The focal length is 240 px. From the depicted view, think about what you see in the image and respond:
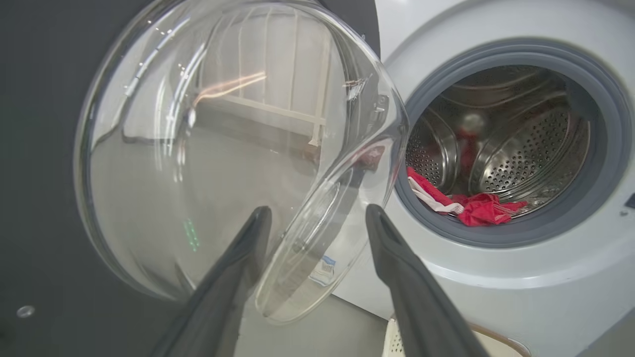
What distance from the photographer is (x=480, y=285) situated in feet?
1.420

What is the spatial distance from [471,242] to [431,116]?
0.329 meters

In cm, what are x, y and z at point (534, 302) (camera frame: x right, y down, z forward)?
(37.6, 22.5, 39.9)

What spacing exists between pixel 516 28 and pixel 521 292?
41.9cm

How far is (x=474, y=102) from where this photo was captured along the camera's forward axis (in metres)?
0.578

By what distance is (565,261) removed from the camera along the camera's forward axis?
0.369 m

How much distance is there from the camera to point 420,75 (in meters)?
0.353

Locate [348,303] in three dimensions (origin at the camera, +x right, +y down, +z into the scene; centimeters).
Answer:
(7.9, 32.8, 60.5)

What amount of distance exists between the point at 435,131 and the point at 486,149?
13.7 cm

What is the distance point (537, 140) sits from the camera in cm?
55.8

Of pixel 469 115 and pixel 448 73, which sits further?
pixel 469 115

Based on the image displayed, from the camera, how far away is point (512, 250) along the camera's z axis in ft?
1.330

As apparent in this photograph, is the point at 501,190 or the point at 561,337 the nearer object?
the point at 561,337

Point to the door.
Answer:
(208, 149)

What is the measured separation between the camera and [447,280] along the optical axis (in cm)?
45.5

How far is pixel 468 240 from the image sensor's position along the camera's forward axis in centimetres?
43.4

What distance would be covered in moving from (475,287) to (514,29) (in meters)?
0.424

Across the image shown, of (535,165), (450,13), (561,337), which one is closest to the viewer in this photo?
(450,13)
